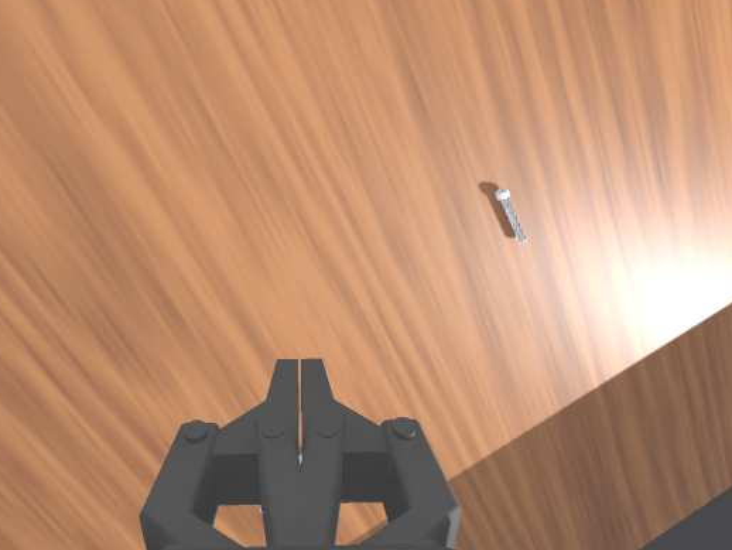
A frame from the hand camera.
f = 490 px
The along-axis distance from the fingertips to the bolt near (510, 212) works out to 12.0 centimeters.
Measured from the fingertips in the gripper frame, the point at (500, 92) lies 9.3 centimeters to the right, 4.8 centimeters up and 13.3 centimeters forward.
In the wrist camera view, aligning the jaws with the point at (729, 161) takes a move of 23.7 centimeters to the right and 0.6 centimeters up.
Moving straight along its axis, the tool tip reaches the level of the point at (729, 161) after 15.9 centimeters.
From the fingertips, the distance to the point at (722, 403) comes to 34.4 centimeters.
